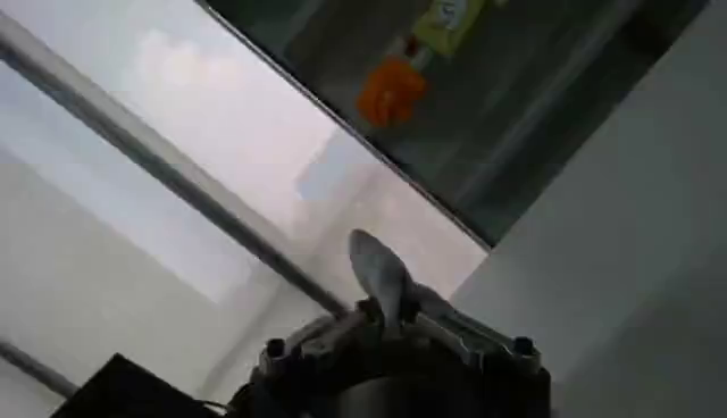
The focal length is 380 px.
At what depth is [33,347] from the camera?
1912 mm

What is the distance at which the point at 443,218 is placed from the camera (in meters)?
1.71

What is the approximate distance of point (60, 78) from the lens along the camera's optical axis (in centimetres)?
158.0

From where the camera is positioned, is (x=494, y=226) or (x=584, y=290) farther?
(x=494, y=226)

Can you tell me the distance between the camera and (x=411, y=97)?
106.0cm

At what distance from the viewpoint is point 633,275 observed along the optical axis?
1.223 feet

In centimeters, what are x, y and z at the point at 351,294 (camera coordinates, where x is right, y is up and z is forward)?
(-6.4, -39.6, 183.6)

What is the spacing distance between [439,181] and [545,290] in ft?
3.39

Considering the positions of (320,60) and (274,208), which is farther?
(274,208)

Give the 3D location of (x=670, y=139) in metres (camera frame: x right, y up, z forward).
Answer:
(0.379, 0.092, 0.460)

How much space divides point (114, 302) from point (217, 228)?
0.68 m

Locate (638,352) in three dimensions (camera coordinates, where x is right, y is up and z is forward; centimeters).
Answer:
(23.4, -11.8, 31.6)

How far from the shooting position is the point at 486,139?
1.45 metres

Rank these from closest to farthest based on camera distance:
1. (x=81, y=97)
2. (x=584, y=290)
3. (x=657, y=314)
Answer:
(x=657, y=314), (x=584, y=290), (x=81, y=97)

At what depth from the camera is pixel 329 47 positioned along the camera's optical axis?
1.42m

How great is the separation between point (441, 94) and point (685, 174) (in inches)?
43.33

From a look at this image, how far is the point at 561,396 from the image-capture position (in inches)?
13.74

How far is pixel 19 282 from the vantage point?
72.69 inches

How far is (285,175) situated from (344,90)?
492 mm

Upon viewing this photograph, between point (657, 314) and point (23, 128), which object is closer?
point (657, 314)

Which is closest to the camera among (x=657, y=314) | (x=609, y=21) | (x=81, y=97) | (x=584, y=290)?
(x=657, y=314)

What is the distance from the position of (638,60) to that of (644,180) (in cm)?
125.1

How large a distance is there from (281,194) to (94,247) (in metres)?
0.97
